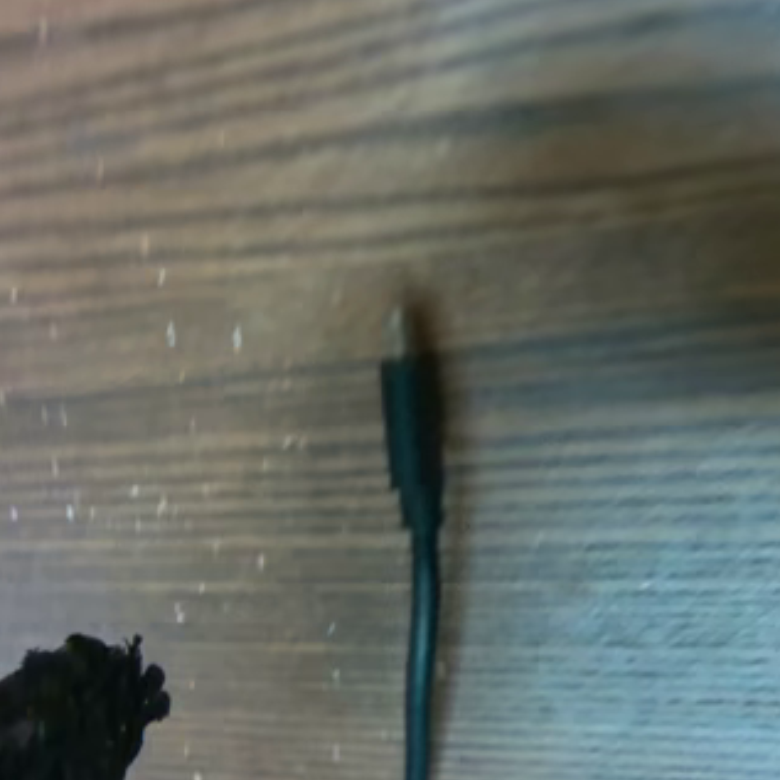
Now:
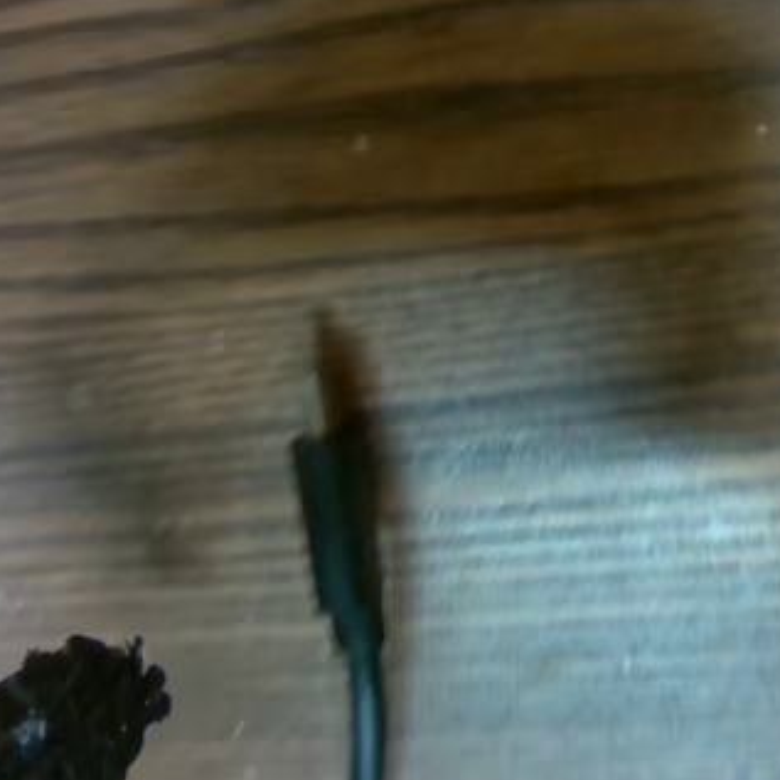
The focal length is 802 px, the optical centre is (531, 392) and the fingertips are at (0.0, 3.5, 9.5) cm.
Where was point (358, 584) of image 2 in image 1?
[422, 467]
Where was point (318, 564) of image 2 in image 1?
[393, 451]
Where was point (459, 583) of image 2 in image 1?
[506, 502]
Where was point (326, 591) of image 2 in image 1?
[398, 472]
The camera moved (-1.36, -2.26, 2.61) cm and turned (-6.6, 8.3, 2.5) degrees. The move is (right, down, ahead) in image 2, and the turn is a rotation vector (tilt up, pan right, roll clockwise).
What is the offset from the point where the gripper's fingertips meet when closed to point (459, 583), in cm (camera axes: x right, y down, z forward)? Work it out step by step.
Match in image 1: (506, 502)
Lens distortion: small
Without the rotation = (506, 502) rotated by (6.6, -8.3, -2.5) degrees = (392, 413)
Shift in y = 413 - 583 = -170 px
Pixels from centre = 413 - 392 = 21 px
Depth = (focal length * move down - pixels from centre * move ahead) / shift = (802 * (-2.26) - 21 * 2.61) / (-170) = (-1812.52 - 54.81) / (-170) = -1867.33 / (-170) = 11.0 cm
Right of the camera = (x - centre x) * depth / focal length = (459 - 531) * 11.0 / 802 = -1.0 cm
Down from the camera = (y - centre y) * depth / focal length = (583 - 392) * 11.0 / 802 = 2.6 cm
Offset = (right, down, depth) - fingertips = (-1.0, 2.6, 11.0) - (0.0, 3.5, 9.5) = (-1.0, -0.9, 1.5) cm
Would closing now pinch that exact spot? no
